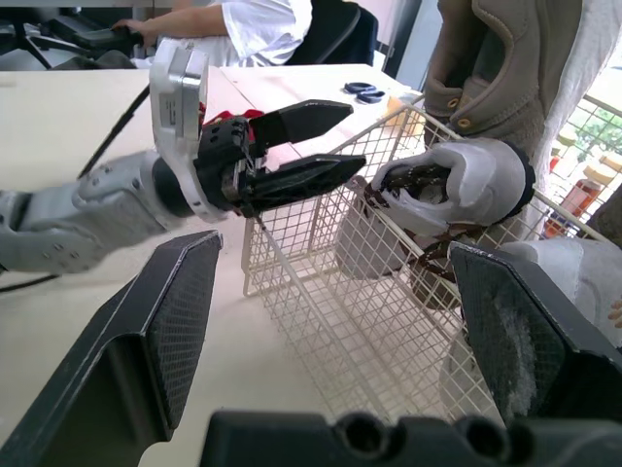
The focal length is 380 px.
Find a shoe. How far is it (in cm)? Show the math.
Pixel: (500, 57)
Edges: (437, 40), (559, 80)
Size in pixels = sqrt((559 - 437)^2 + (80 - 40)^2) = 128 px
Physical size: about 8.3 cm
Distance from the camera = focal length * physical size / size in pixels = 380 * 8.3 / 128 = 24.6 cm
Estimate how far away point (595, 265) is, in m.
0.19
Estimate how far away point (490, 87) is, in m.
0.24
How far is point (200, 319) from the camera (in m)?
0.09
